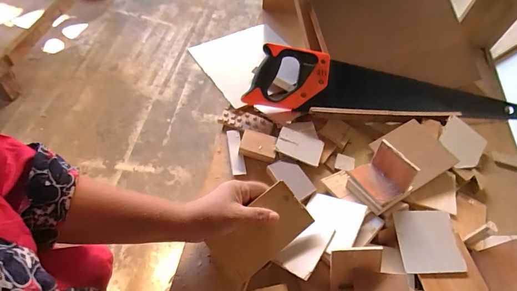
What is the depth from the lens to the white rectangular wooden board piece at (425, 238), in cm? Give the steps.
Opposite edges: (393, 214), (466, 271)
Actual size across the line of sight ≈ 12.9 cm
Size in the image = √((466 − 393)² + (271 − 214)²) = 93 px
Focal length ≈ 320 px
Distance from the camera = focal length × actual size ÷ size in the image = 320 × 12.9 ÷ 93 = 44.4 cm
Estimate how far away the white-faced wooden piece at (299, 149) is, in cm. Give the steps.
Opposite edges: (276, 139), (321, 154)
Actual size across the line of sight ≈ 7.9 cm
Size in the image = √((321 − 276)² + (154 − 139)²) = 47 px
Distance from the camera = focal length × actual size ÷ size in the image = 320 × 7.9 ÷ 47 = 53.8 cm
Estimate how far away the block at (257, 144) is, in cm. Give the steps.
Opposite edges: (240, 143), (276, 153)
Actual size across the line of sight ≈ 6.2 cm
Size in the image = √((276 − 240)² + (153 − 143)²) = 37 px
Distance from the camera = focal length × actual size ÷ size in the image = 320 × 6.2 ÷ 37 = 53.6 cm
